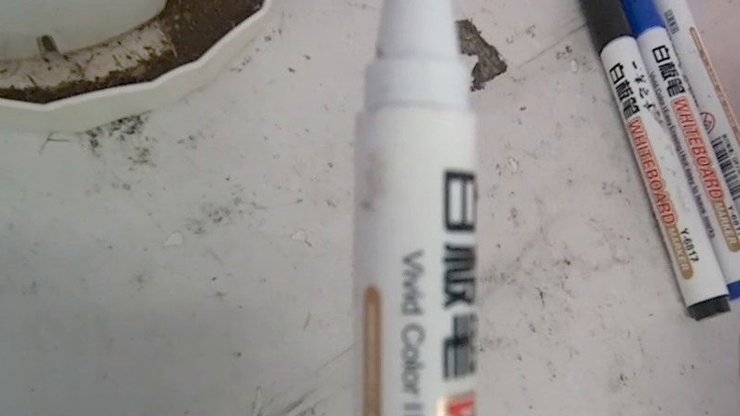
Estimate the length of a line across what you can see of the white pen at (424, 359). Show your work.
Actual size ≈ 1.2 cm
Edge pixels: (358, 359), (474, 359)
Apparent size = 474 − 358 = 116 px
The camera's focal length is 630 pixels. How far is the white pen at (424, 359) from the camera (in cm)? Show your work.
Depth = focal length × actual size / apparent size = 630 × 1.2 / 116 = 6.5 cm
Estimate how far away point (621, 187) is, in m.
0.234
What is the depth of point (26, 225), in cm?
16.2
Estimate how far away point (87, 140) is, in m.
0.173
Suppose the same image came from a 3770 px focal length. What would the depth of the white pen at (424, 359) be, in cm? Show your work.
Depth = focal length × actual size / apparent size = 3770 × 1.2 / 116 = 39.0 cm
